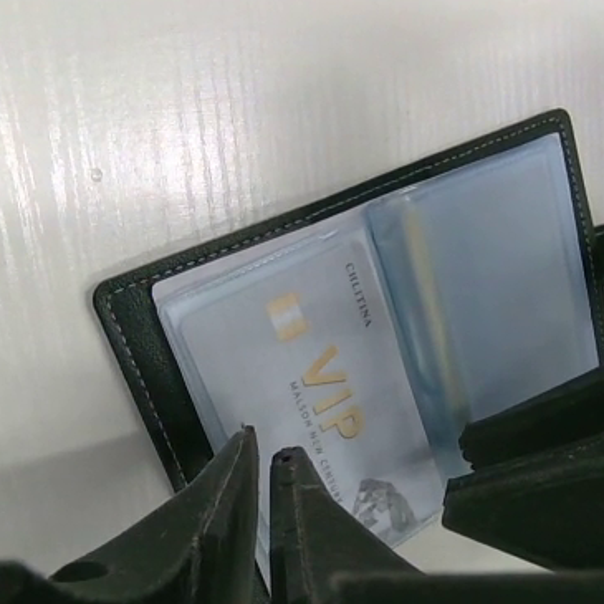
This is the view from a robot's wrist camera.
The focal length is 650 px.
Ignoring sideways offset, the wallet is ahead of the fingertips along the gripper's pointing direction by 5.1 cm.
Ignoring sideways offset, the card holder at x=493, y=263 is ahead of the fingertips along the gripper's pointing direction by 6.7 cm.
